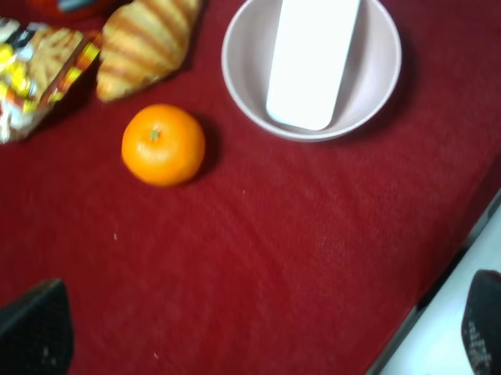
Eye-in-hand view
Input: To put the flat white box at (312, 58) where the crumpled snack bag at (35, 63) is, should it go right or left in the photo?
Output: left
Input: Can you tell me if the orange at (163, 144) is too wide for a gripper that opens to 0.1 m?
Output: no
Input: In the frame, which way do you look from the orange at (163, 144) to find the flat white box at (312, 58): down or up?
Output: up
